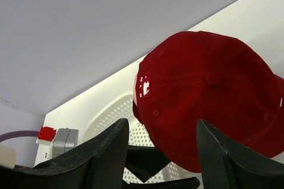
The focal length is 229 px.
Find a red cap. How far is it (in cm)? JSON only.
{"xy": [210, 97], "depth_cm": 23.7}
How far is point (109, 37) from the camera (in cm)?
66.5
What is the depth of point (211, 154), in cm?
10.3
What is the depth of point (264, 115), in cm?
25.7
